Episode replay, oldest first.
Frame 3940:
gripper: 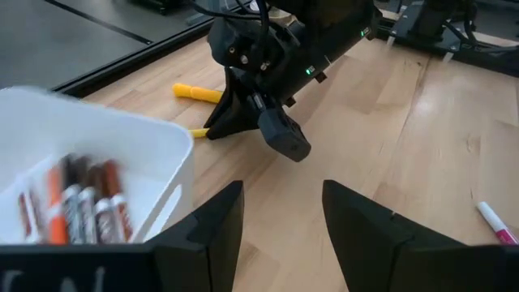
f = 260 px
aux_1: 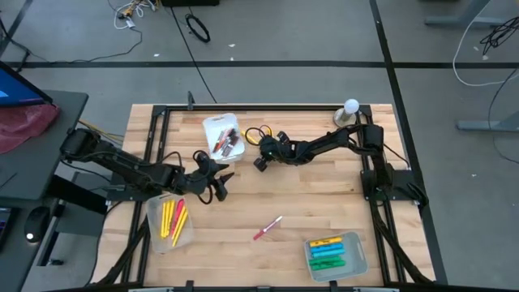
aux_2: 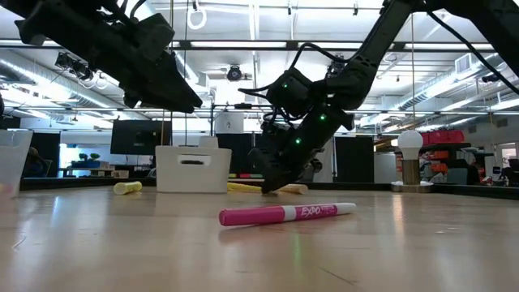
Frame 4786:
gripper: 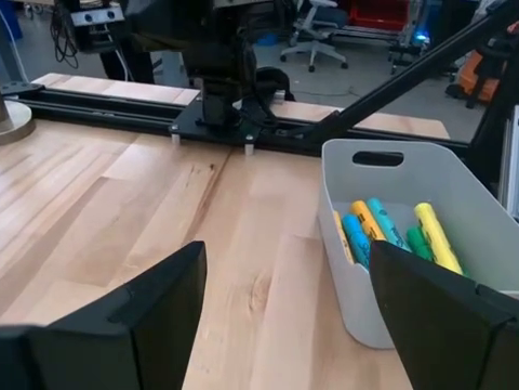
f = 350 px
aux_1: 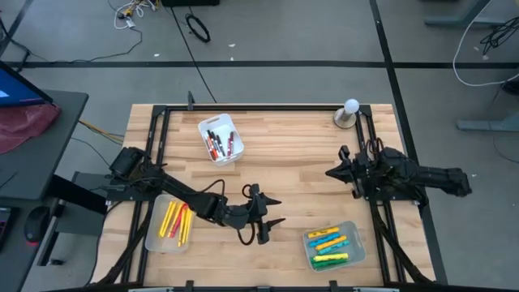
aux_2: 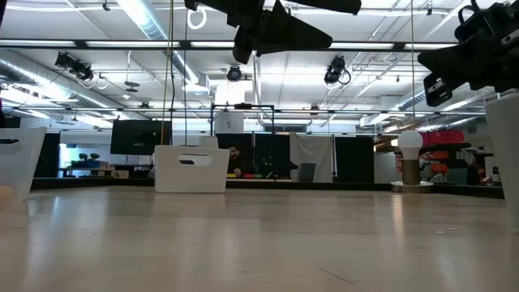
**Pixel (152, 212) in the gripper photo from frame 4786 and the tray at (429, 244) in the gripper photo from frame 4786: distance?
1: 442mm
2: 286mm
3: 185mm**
2

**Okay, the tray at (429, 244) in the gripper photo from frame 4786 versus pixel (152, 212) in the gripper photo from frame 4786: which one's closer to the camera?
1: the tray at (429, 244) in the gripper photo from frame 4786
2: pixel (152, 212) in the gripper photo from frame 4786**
1

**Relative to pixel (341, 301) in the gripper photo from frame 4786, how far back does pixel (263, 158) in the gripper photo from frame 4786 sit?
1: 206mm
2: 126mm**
1

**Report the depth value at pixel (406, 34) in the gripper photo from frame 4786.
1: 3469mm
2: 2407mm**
1

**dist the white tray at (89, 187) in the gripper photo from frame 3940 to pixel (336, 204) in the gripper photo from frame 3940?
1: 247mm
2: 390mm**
1

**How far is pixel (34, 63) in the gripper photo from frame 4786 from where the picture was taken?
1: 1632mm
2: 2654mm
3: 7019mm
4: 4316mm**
2

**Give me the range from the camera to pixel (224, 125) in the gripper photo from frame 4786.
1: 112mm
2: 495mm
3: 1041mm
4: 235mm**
2

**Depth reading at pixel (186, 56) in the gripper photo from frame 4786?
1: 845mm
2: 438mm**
2

